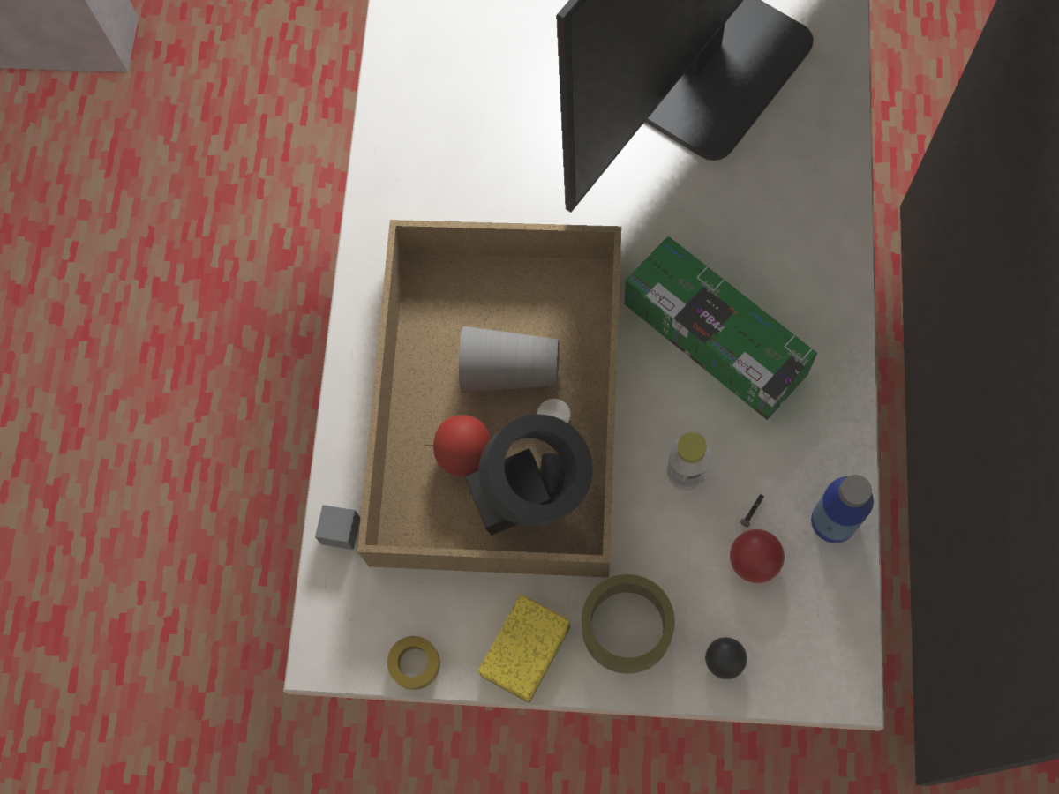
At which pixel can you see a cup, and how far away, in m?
(506,361), 1.440 m

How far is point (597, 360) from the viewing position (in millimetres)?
1506

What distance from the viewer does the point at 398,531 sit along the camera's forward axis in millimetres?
1452

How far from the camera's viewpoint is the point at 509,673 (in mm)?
1370

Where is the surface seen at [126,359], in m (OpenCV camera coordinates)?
(-0.696, -0.065, 2.300)

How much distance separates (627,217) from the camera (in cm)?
156.6

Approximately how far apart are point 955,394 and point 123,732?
136.6 cm

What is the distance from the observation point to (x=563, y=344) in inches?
59.61

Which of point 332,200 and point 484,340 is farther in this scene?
point 332,200

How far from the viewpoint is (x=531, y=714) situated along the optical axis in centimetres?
207.2

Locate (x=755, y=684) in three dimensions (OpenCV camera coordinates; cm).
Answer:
(23.5, 29.9, 138.4)

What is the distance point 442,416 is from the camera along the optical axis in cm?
149.3

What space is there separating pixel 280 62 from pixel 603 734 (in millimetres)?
1352

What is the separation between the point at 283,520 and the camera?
2.193 m

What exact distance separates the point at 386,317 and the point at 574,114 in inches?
12.56

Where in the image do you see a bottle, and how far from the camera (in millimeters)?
(688, 461), 1374 millimeters

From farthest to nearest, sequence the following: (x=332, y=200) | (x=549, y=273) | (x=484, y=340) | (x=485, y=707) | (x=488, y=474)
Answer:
1. (x=332, y=200)
2. (x=485, y=707)
3. (x=549, y=273)
4. (x=484, y=340)
5. (x=488, y=474)

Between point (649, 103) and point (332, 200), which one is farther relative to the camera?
point (332, 200)

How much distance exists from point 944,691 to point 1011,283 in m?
0.598
